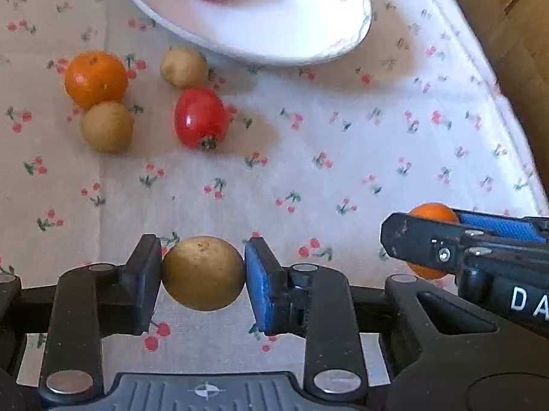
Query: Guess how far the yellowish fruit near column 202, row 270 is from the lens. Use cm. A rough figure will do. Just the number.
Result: 14
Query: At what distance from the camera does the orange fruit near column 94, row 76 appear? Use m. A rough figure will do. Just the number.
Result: 0.23
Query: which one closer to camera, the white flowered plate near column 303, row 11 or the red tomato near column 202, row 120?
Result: red tomato
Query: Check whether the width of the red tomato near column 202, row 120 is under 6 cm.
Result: yes
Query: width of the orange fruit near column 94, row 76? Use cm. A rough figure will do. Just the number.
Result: 3
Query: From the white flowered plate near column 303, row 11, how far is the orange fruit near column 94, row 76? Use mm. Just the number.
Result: 179
